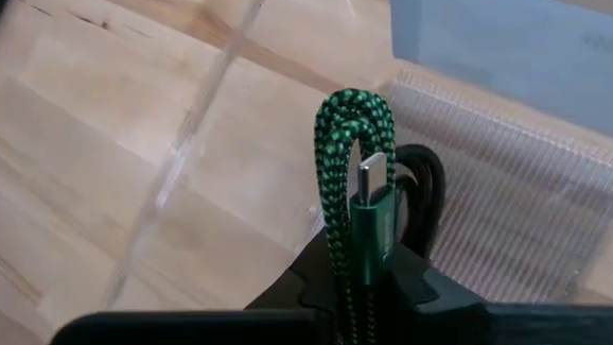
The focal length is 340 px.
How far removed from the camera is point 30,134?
270 millimetres

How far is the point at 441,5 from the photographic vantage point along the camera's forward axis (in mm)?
175

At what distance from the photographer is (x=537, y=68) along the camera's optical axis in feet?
0.514

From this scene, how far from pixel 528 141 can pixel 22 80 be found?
357mm

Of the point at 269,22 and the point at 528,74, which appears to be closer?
the point at 528,74

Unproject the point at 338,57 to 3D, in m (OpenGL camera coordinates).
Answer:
(0.018, 0.064, -0.191)

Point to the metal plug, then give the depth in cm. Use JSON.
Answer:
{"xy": [371, 189], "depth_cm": 6.9}

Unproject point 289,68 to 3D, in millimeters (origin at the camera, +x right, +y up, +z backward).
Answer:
(-10, 60, -201)

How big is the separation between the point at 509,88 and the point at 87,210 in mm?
270

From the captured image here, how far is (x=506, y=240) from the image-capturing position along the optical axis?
15.3 cm

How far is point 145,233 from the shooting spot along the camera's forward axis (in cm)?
22.2

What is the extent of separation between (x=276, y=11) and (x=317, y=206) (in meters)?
0.120

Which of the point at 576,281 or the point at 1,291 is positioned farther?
the point at 1,291

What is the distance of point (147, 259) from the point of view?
0.220 meters

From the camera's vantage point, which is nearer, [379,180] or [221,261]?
[379,180]

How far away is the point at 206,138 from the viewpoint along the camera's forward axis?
215 millimetres

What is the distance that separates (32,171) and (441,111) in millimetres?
293

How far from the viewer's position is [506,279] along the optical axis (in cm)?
15.1
